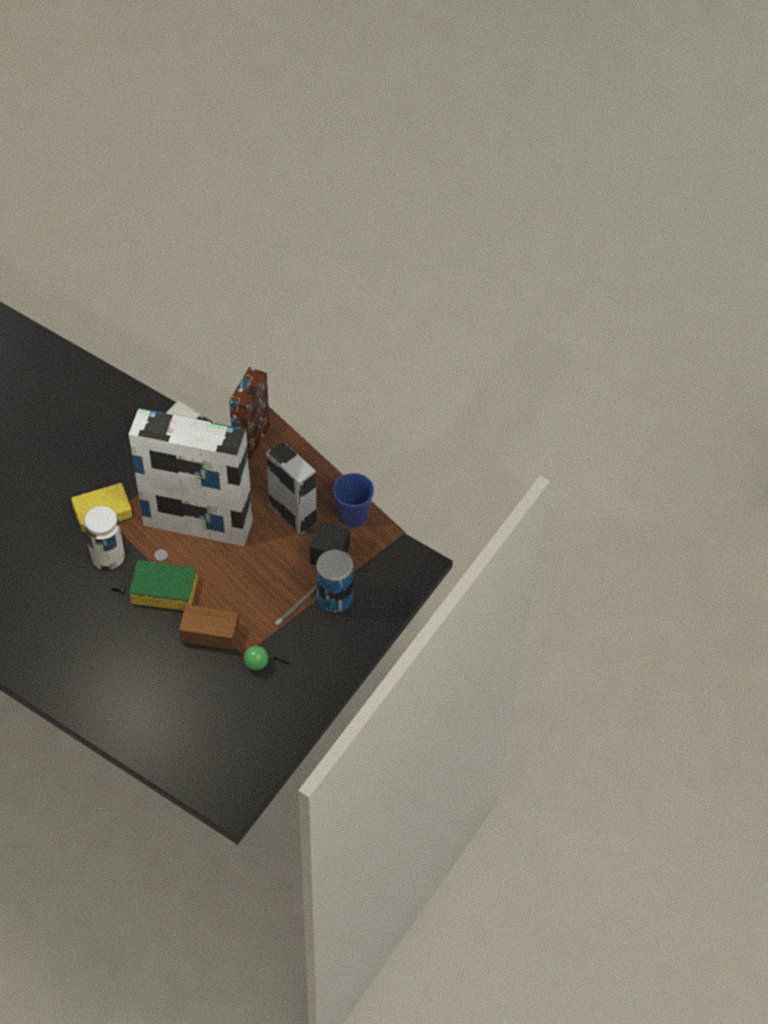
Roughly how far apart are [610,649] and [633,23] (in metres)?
2.189

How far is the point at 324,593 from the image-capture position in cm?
344.0

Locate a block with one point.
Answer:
(328, 540)

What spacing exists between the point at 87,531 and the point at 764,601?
1.868 m

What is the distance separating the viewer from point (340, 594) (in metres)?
3.435

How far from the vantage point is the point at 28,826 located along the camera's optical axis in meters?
4.216

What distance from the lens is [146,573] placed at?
348.3cm

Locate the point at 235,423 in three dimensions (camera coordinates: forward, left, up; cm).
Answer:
(359.8, 28.5, 17.0)

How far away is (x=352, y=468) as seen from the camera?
4774 mm

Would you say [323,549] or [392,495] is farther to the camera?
[392,495]

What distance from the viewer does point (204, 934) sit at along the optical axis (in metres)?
4.084

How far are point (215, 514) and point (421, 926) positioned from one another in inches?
45.55

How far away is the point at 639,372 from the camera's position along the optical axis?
496.2cm

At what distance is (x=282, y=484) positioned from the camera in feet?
11.494

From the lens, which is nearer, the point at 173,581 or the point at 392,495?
the point at 173,581

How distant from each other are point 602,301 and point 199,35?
1.533 m

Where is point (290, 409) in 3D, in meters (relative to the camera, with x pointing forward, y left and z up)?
(4.873, 0.243, 0.266)
